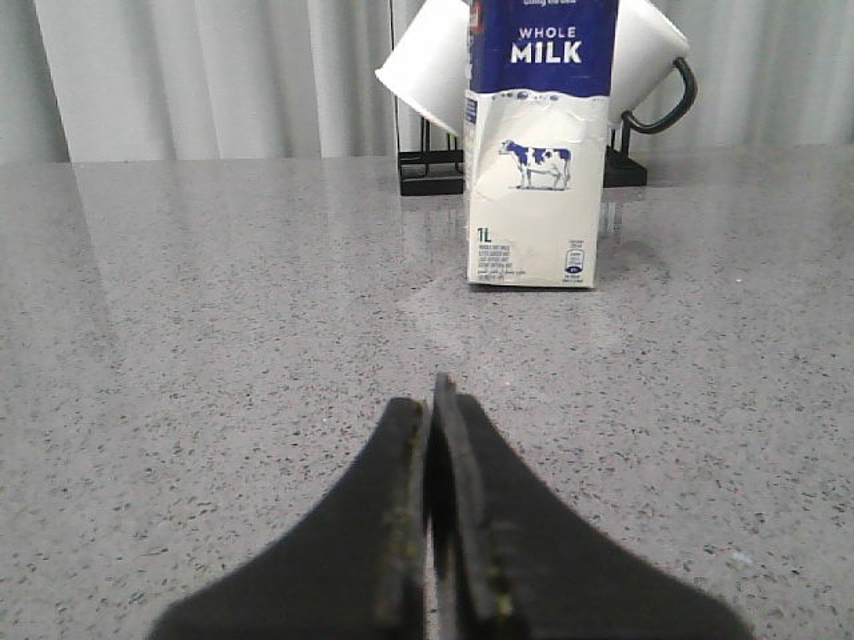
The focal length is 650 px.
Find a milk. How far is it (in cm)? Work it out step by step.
Location: (541, 54)
Edge pixels: (465, 137), (605, 145)
Span in the image = √((605 − 465)² + (145 − 137)²) = 140 px
Actual span ≈ 7.5 cm
Distance = focal length × actual span ÷ span in the image = 650 × 7.5 ÷ 140 = 34.8 cm
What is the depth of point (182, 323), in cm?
36.3
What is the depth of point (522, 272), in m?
0.38
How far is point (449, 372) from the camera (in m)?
0.30
